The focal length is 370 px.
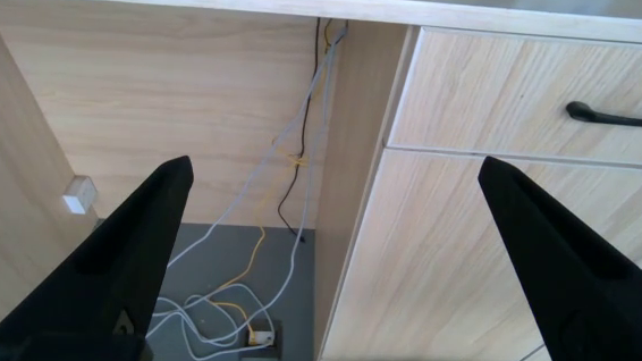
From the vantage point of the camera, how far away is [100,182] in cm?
126.6

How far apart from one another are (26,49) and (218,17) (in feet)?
1.622

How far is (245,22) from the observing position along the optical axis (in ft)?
2.853

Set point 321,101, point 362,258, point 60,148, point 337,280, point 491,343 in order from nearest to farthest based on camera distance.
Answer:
point 362,258, point 337,280, point 491,343, point 321,101, point 60,148

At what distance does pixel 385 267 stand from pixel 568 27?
1.190ft

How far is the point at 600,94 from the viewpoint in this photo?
1.048 ft

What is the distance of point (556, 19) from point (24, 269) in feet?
4.261

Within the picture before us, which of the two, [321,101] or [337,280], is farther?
[321,101]

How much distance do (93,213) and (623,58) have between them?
1.470 m

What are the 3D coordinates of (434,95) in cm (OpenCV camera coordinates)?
(9.4, -6.8, 31.9)

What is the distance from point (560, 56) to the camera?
292 mm

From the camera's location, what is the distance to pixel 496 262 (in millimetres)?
528

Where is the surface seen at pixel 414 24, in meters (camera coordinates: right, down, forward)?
(0.066, -0.108, 0.272)

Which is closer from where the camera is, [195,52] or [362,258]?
[362,258]

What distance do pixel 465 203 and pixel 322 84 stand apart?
2.046 feet

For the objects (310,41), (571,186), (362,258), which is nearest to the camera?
(571,186)

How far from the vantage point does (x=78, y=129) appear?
110.9 cm

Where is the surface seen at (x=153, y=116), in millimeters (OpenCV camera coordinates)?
(-464, -176, 1069)

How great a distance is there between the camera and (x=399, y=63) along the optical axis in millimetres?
302

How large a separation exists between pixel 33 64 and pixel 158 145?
35.5 cm

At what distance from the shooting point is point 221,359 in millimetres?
1125

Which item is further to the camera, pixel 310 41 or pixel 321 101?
pixel 321 101

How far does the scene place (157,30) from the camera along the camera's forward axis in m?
0.892
